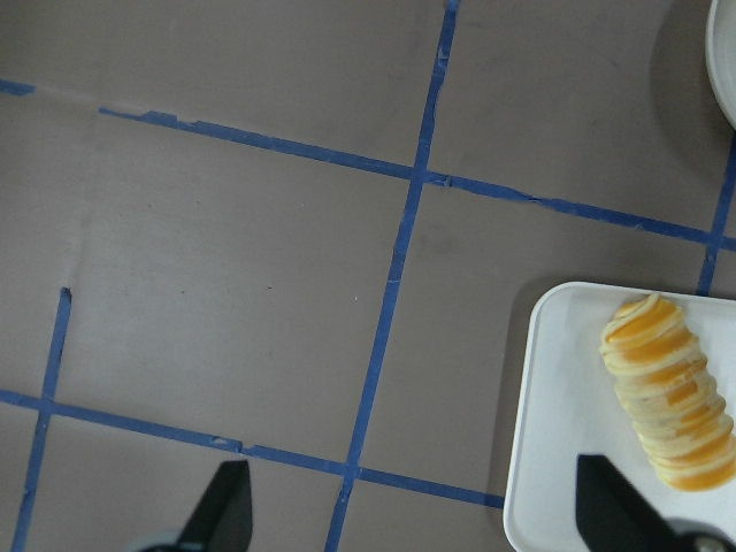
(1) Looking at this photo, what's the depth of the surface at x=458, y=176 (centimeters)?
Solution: 40.4 centimeters
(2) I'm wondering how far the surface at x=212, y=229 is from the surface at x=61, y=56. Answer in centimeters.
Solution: 17.1 centimeters
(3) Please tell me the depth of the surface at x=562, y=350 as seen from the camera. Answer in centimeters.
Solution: 40.9 centimeters
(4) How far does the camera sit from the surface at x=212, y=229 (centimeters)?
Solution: 40.4 centimeters
